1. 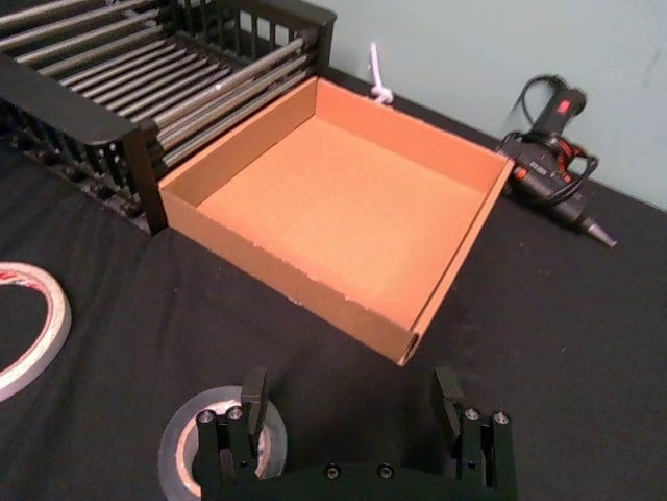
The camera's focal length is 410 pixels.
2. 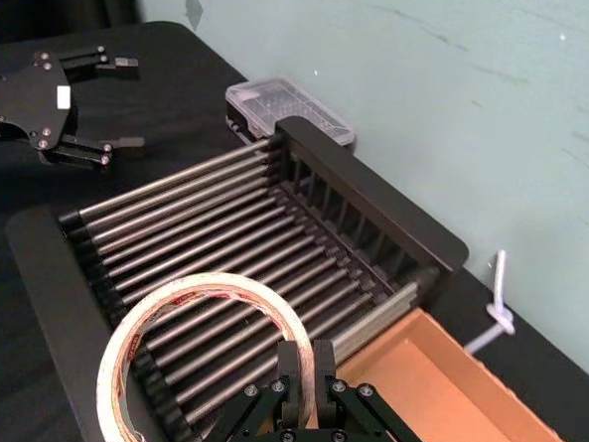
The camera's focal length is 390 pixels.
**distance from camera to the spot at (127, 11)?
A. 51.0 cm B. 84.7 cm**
B

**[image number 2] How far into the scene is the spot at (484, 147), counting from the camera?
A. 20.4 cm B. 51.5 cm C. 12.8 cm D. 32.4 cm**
D

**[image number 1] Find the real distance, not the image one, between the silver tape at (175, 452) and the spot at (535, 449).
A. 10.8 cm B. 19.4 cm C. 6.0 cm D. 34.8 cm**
B

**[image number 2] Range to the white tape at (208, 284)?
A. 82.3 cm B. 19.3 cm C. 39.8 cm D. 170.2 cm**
B

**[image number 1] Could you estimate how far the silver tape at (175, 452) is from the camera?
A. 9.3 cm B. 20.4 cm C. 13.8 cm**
B

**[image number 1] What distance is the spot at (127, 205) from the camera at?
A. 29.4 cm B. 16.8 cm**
A

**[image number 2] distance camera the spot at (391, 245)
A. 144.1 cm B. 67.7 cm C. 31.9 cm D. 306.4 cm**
C

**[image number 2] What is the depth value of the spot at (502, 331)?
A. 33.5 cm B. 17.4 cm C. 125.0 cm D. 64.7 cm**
A

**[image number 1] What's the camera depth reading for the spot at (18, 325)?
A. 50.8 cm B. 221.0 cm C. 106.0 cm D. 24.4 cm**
D

